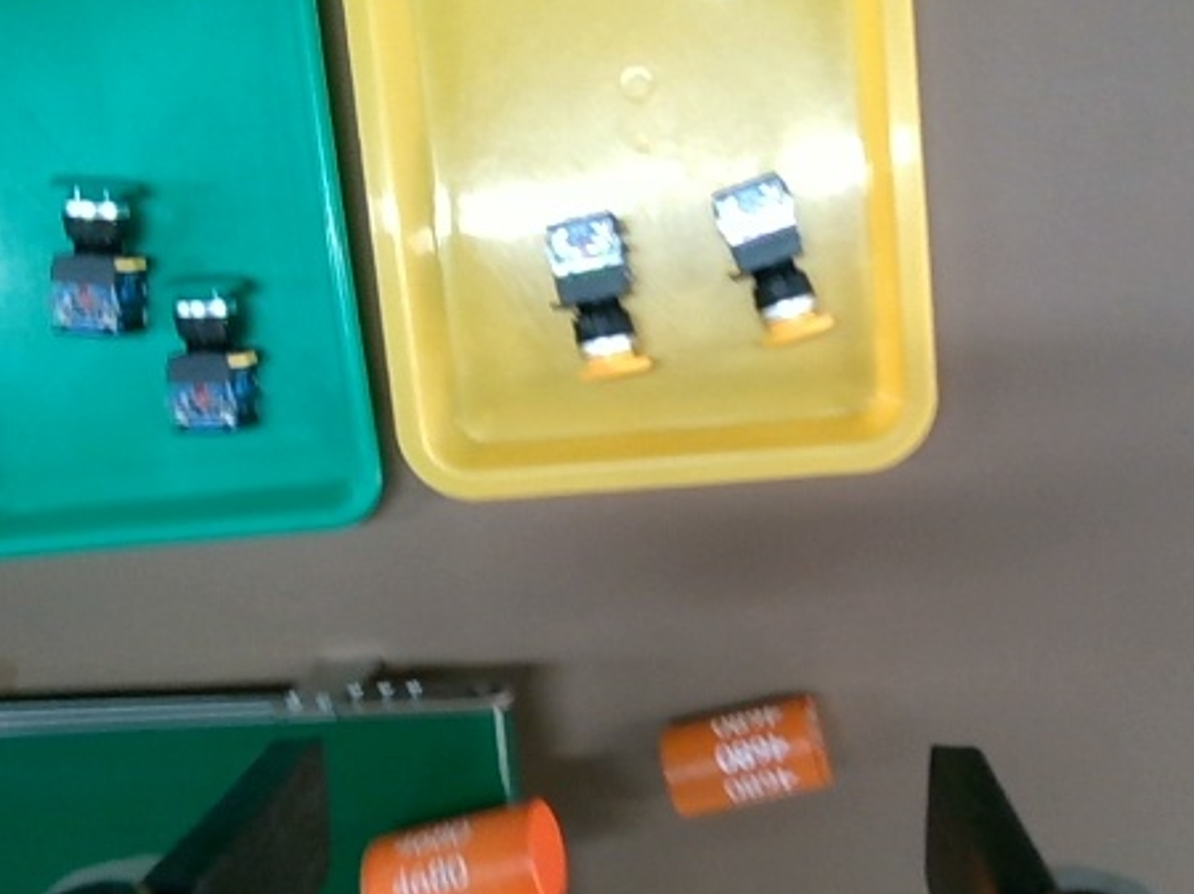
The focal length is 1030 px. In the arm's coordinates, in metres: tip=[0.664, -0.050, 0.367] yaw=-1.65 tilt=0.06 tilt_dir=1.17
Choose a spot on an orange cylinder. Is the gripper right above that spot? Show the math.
Orange cylinder: at (754, 752)
Spot straight below the gripper: (717, 449)
Gap right in the image ≈ 0.017 m
Gap up in the image ≈ -0.154 m
Image right, in the arm's axes = (cos(yaw), sin(yaw)) = (cos(-1.65), sin(-1.65)) = (-0.079, -0.997)
Image up, in the arm's axes = (-sin(yaw), cos(yaw)) = (0.997, -0.079)
Move = gap right * image right + gap up * image up = 0.017 * (-0.079, -0.997) + (-0.154) * (0.997, -0.079) = (-0.155, -0.005) m
Target = tip + move = (0.664, -0.050) + (-0.155, -0.005) = (0.509, -0.055) m
Length of the move = sqrt((-0.155)^2 + (-0.005)^2) = 0.155 m
Lined up (within 0.02 m)? 0.155 >= 0.02, so no
